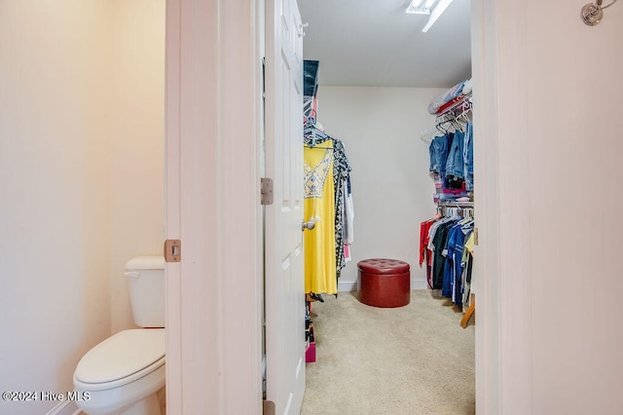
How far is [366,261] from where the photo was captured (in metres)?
2.94

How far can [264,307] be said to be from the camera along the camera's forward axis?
924 mm

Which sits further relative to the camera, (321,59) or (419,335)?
(321,59)

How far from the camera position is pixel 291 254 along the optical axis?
1148 millimetres

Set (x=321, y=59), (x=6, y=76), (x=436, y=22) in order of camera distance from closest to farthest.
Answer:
(x=6, y=76), (x=436, y=22), (x=321, y=59)

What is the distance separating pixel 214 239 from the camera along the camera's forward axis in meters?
0.73

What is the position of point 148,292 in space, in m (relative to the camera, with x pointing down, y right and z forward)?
(0.45, -0.85, 1.37)

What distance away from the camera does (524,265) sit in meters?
0.82

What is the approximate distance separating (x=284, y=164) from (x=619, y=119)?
1.07m

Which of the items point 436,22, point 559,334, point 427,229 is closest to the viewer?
point 559,334

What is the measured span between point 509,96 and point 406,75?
2.40 meters

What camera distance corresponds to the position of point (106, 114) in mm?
1511

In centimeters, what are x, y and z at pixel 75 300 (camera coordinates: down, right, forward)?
(46, -117, 129)

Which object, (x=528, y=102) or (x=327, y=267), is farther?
(x=327, y=267)

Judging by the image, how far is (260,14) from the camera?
82 centimetres

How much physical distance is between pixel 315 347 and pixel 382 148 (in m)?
2.35

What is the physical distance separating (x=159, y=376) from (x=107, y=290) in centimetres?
75

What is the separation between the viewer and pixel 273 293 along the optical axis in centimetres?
86

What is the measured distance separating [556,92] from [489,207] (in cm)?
41

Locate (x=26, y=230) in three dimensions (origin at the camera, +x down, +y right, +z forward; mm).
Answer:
(94, -1171, 1073)

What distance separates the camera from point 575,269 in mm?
811

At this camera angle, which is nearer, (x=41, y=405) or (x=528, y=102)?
(x=528, y=102)

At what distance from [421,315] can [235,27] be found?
8.53ft
